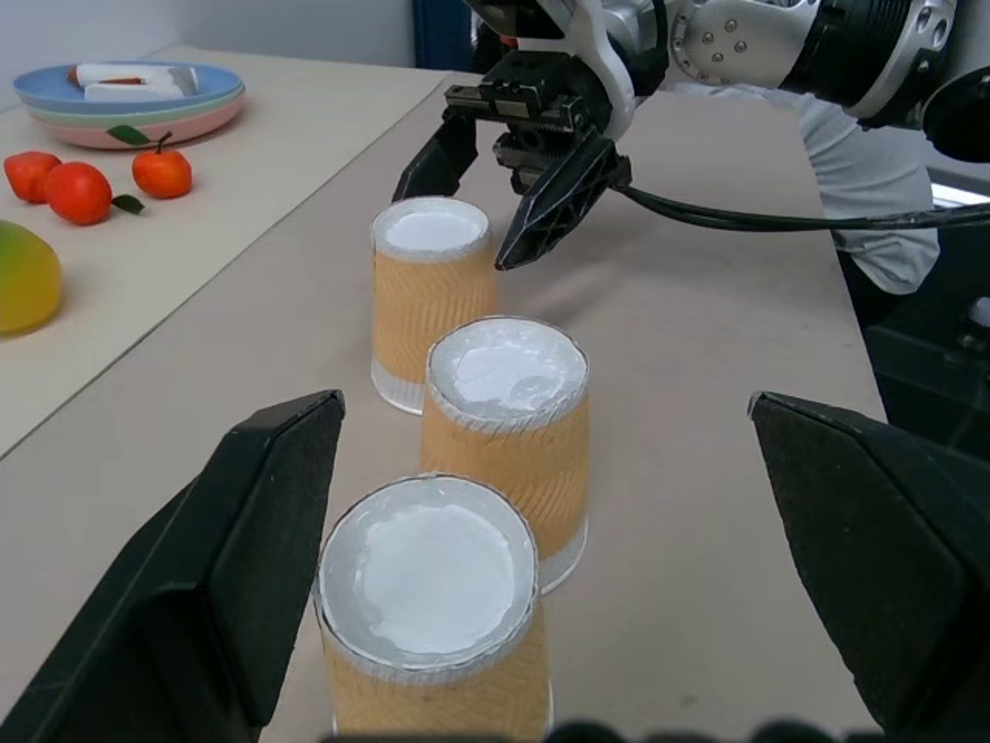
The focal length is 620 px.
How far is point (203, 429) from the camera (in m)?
0.292
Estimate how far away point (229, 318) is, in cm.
36.1
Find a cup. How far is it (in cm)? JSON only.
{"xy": [435, 251], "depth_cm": 25.9}
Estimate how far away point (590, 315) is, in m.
0.359
